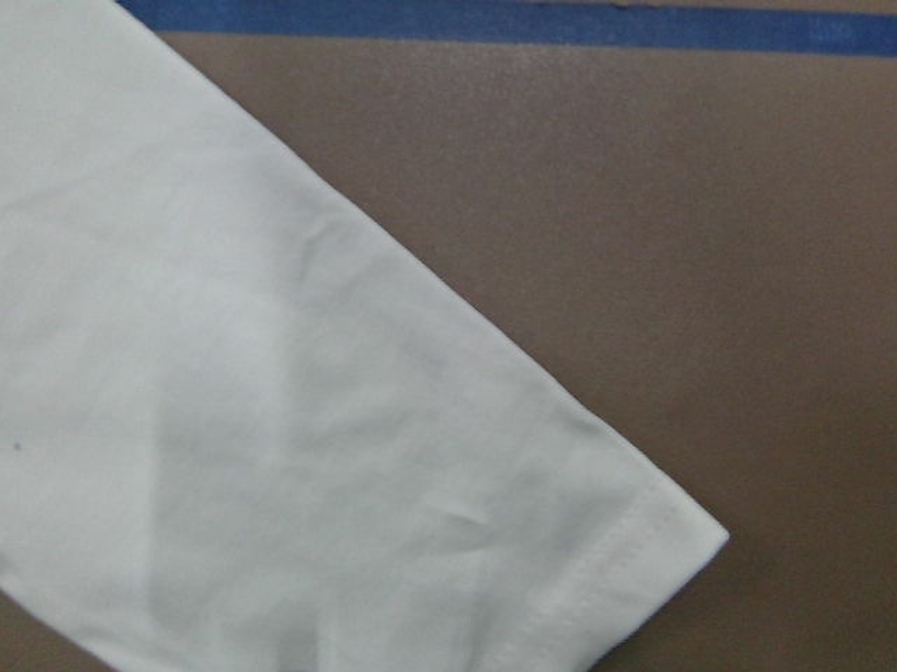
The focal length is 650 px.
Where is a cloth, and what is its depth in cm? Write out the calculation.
Pixel: (282, 461)
Opposite edges: (58, 629), (392, 238)
Apparent span = √((392 − 58)² + (629 − 238)²) = 514 px
Physical span ≈ 12.8 cm
Depth = focal length × physical span ÷ apparent span = 650 × 12.8 ÷ 514 = 16.2 cm
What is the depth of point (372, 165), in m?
0.158
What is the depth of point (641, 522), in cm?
15.4
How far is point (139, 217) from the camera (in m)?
0.159
